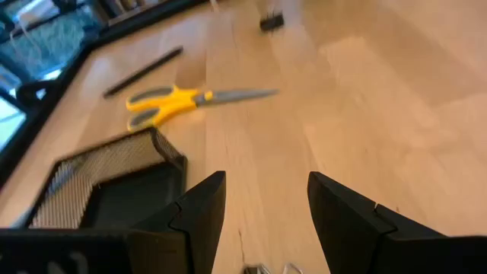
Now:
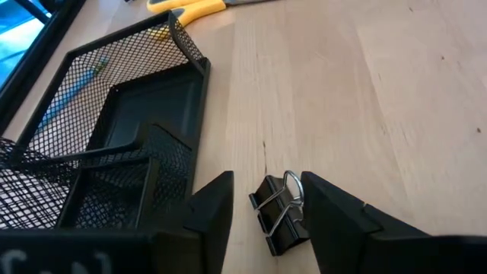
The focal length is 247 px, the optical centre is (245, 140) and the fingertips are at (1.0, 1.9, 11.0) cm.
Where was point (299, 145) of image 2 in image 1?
[269, 232]
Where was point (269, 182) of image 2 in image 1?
[247, 271]
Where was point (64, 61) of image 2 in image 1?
[52, 168]
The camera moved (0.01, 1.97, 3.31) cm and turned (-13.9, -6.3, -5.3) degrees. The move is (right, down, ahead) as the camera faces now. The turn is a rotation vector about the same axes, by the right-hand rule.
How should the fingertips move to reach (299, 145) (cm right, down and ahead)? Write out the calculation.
In image 1: (269, 232)
Lens distortion: small
Corrected for the turn = (269, 232) rotated by (13.9, 6.3, 5.3) degrees = (289, 172)
Disparity in y = 172 - 145 = 27 px
Pixels from centre = 172 - 140 = 32 px
Depth = (focal length * move down - pixels from centre * move ahead) / disparity = (247 * 1.97 - 32 * 3.31) / 27 = (486.59 - 105.92) / 27 = 380.67 / 27 = 14.1 cm
Right of the camera = (x - centre x) * depth / focal length = (299 - 245) * 14.1 / 247 = 3.1 cm
Down from the camera = (y - centre y) * depth / focal length = (145 - 140) * 14.1 / 247 = 0.3 cm
From the fingertips = (right, down, depth) - fingertips = (3.1, 0.3, 14.1) - (1.0, 1.9, 11.0) = (2.1, -1.6, 3.1) cm
Between the fingers? no
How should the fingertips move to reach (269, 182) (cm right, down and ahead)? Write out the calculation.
In image 1: (247, 271)
Lens distortion: small
Corrected for the turn = (247, 271) rotated by (13.9, 6.3, 5.3) degrees = (264, 203)
Disparity in y = 203 - 182 = 21 px
Pixels from centre = 203 - 140 = 63 px
Depth = (focal length * move down - pixels from centre * move ahead) / disparity = (247 * 1.97 - 63 * 3.31) / 21 = (486.59 - 208.53) / 21 = 278.06 / 21 = 13.2 cm
Right of the camera = (x - centre x) * depth / focal length = (269 - 245) * 13.2 / 247 = 1.3 cm
Down from the camera = (y - centre y) * depth / focal length = (182 - 140) * 13.2 / 247 = 2.2 cm
From the fingertips = (right, down, depth) - fingertips = (1.3, 2.2, 13.2) - (1.0, 1.9, 11.0) = (0.3, 0.3, 2.2) cm
Between the fingers? no
